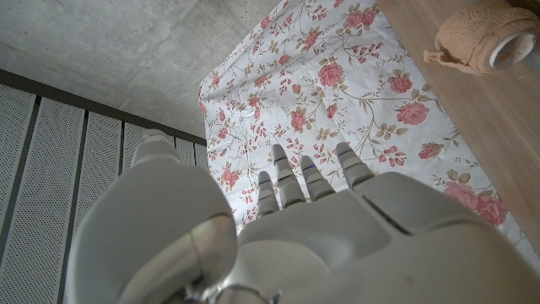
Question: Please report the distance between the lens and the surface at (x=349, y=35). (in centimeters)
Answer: 65.1

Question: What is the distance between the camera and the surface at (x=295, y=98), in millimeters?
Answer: 717

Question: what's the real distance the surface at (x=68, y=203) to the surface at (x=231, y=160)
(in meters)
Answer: 0.921

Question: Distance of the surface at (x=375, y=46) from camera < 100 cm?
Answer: Yep.

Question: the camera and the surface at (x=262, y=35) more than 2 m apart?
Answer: Nope.

